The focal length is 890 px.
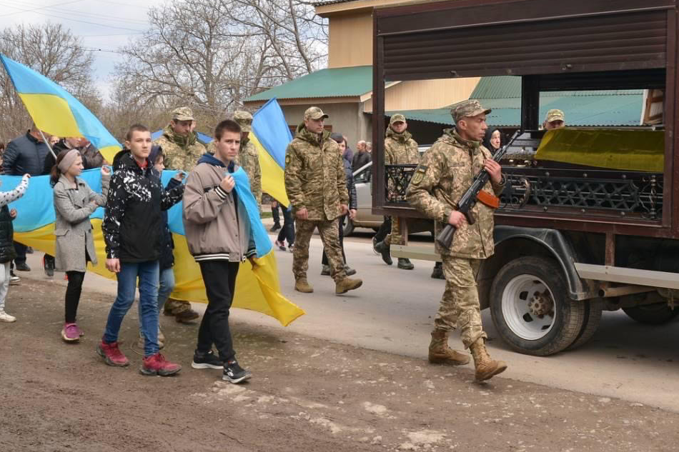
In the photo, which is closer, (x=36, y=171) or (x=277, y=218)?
(x=36, y=171)

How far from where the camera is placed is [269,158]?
436 inches

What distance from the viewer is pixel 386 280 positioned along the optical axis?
11914 mm

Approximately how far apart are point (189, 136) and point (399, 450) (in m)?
4.94

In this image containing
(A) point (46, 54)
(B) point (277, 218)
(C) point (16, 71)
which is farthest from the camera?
(A) point (46, 54)

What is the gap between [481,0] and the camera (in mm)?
7785

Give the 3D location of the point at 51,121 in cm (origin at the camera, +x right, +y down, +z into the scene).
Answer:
(-304, -111, 923)

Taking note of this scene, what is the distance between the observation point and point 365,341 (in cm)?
812

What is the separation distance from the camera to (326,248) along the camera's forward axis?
35.5ft

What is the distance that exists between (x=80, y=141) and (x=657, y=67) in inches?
253

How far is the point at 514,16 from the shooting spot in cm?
758

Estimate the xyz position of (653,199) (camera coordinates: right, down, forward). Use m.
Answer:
(2.40, -0.21, 6.95)

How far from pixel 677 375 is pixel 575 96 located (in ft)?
42.1

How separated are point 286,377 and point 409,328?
216 cm

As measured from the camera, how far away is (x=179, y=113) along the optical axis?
9010mm

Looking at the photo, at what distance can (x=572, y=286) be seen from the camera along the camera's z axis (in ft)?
24.1

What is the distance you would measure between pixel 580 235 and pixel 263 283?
269 centimetres

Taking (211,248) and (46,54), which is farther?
(46,54)

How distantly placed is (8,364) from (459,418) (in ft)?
12.1

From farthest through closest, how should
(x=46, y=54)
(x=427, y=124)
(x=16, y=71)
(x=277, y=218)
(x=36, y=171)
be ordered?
1. (x=46, y=54)
2. (x=427, y=124)
3. (x=277, y=218)
4. (x=36, y=171)
5. (x=16, y=71)

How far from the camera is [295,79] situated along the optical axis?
32.5 metres

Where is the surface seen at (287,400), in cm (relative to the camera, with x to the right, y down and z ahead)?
(-37, 122, 631)
